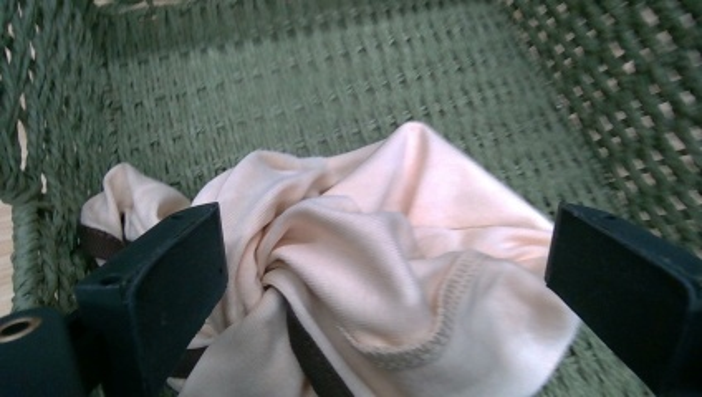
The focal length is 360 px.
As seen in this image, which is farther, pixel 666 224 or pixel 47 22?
pixel 666 224

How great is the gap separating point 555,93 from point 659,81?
0.194 feet

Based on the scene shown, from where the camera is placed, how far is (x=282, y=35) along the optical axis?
220 millimetres

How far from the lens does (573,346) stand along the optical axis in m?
0.167

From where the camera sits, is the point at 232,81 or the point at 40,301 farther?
the point at 232,81

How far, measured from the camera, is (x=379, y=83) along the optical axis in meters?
0.213

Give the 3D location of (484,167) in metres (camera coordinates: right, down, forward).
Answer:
(0.073, -0.017, 0.197)

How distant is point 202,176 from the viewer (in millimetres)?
185

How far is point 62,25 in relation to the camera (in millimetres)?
161

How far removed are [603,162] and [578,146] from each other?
0.053 ft

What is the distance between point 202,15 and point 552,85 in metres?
0.218

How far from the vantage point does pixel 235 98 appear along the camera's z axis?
0.202 meters

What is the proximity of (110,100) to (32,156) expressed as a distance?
0.312ft

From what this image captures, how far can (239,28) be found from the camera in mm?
219

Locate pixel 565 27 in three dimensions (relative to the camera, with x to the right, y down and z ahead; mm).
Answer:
(118, -95, 197)

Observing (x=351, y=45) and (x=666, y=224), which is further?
(x=351, y=45)

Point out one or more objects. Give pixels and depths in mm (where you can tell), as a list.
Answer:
- cloth (389, 248)
- basket floor (331, 91): 209 mm

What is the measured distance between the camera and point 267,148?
0.632 ft
